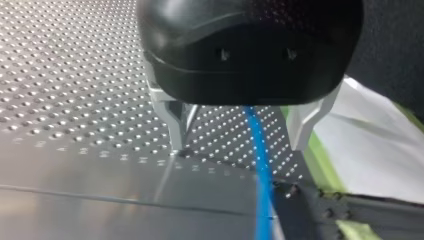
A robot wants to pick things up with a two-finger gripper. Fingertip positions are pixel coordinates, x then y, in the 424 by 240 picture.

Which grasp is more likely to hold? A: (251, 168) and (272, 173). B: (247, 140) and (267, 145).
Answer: B

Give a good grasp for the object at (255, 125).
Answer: [[248, 139], [266, 145]]

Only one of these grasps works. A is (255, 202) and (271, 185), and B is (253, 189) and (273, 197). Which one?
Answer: B

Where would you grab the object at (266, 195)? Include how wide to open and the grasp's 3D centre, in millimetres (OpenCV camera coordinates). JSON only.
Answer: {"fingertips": [[252, 193], [274, 202]], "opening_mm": 28, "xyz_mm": [56, 80, 352]}

